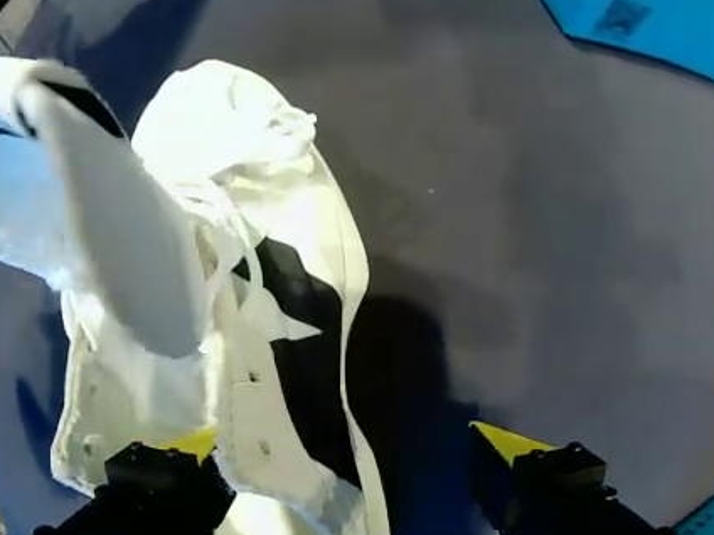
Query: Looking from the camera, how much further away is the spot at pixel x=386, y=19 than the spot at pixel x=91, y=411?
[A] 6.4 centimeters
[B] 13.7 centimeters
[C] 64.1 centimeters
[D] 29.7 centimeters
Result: [B] 13.7 centimeters
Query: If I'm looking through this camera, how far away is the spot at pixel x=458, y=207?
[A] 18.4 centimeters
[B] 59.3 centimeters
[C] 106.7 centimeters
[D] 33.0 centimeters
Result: [A] 18.4 centimeters
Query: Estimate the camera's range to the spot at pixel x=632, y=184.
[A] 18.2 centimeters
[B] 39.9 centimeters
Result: [A] 18.2 centimeters
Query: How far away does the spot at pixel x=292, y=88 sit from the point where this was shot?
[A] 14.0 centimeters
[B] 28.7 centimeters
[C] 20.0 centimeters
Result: [C] 20.0 centimeters
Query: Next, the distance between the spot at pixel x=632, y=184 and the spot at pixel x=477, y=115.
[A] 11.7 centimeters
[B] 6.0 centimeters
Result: [A] 11.7 centimeters
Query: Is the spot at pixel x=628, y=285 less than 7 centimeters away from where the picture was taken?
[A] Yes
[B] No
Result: [B] No
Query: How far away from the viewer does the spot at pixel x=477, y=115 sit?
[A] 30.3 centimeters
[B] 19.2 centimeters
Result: [B] 19.2 centimeters
